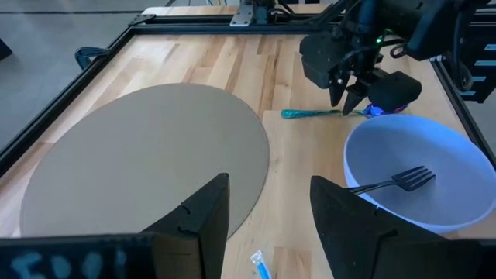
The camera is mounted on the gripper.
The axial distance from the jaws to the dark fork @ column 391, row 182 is 18.4 cm.
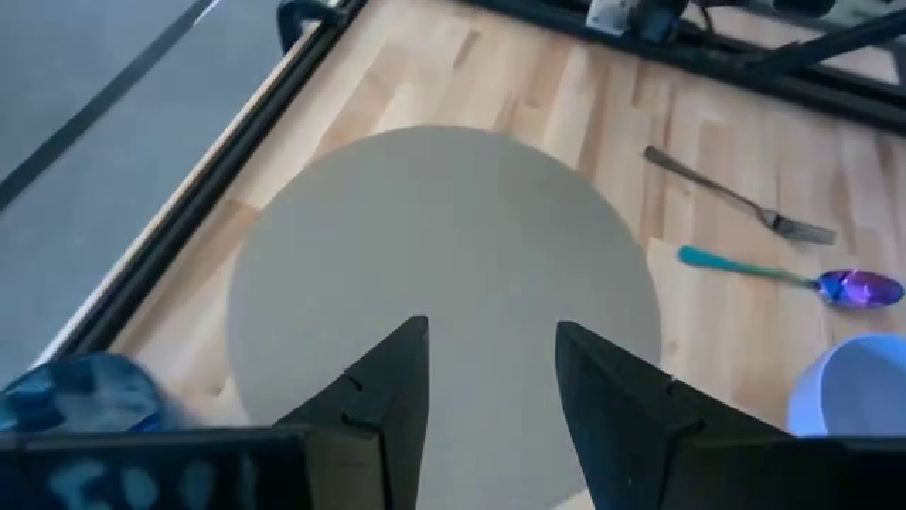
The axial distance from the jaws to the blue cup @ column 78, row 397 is 17.1 cm.
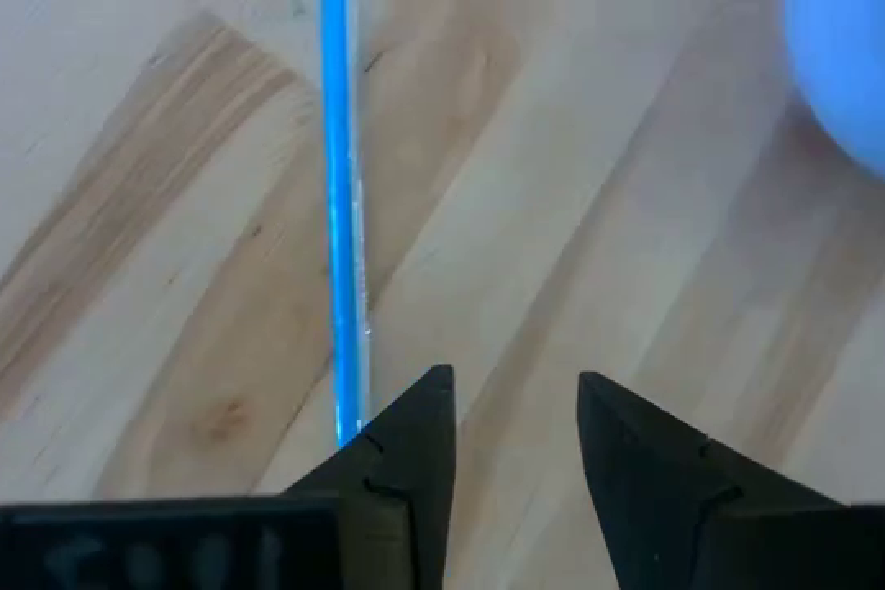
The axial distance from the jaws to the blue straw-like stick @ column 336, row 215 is 5.8 cm.
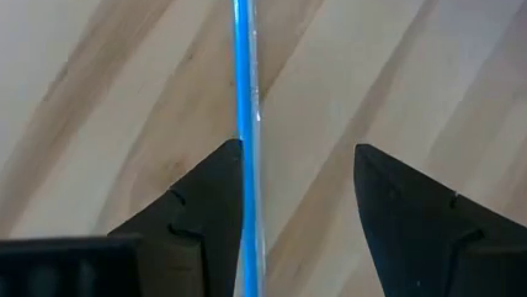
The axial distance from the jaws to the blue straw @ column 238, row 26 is 8.9 cm.
